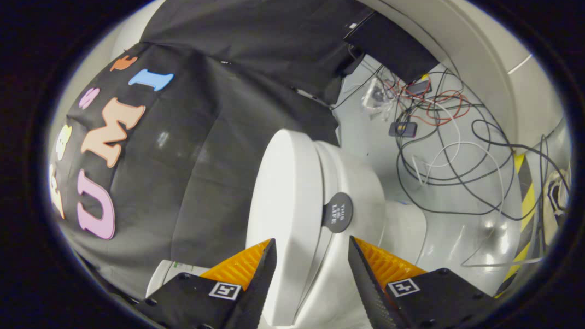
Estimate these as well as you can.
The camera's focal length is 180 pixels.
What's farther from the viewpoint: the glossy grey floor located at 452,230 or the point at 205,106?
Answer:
The point at 205,106.
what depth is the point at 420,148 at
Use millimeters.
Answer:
416 mm.
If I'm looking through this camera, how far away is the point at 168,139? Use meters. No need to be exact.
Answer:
0.61 m.
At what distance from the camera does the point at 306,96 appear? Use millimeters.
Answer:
1054 mm.
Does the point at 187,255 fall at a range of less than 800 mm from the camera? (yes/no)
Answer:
Yes.
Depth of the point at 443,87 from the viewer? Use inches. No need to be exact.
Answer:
13 in.
